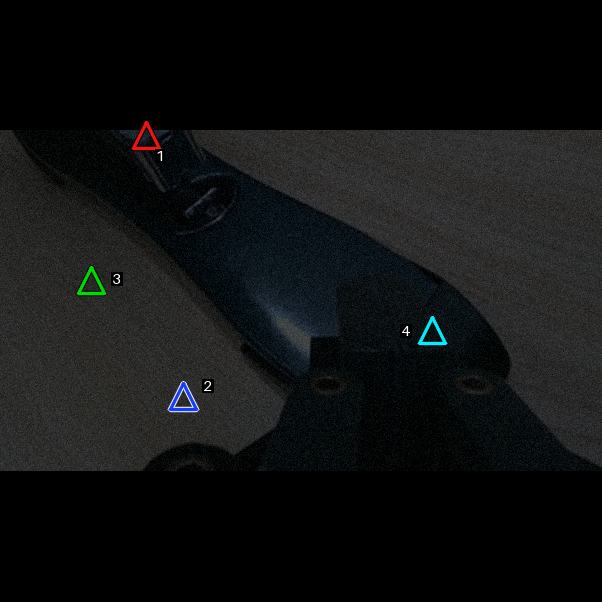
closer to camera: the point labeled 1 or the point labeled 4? The point labeled 4
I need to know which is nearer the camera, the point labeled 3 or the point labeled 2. The point labeled 2
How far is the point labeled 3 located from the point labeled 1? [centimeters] 6 cm
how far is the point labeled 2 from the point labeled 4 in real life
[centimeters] 8 cm
